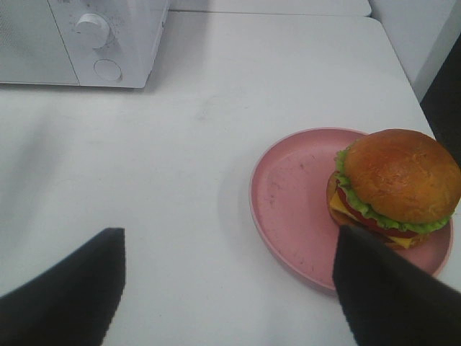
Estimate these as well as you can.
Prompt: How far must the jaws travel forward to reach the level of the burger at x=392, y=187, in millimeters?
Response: 174

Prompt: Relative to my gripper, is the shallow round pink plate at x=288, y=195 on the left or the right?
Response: right

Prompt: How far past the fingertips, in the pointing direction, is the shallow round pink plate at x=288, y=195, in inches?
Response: 10.3

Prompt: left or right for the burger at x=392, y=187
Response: right

